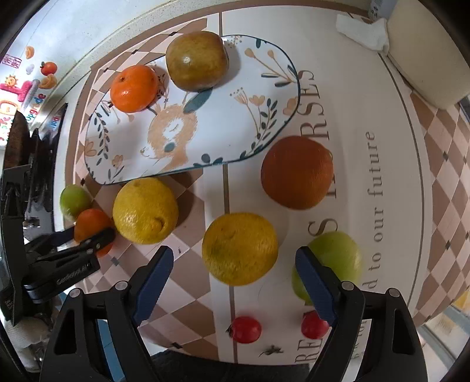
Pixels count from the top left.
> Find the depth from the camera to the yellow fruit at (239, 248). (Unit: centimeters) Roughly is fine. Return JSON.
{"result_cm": 11}
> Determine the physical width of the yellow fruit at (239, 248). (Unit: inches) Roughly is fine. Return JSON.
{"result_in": 2}
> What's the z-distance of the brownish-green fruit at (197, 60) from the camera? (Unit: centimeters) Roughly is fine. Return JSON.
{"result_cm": 12}
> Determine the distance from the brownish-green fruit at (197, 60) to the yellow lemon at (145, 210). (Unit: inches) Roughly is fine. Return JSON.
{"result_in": 5}
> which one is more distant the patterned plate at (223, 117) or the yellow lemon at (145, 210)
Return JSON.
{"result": "patterned plate"}
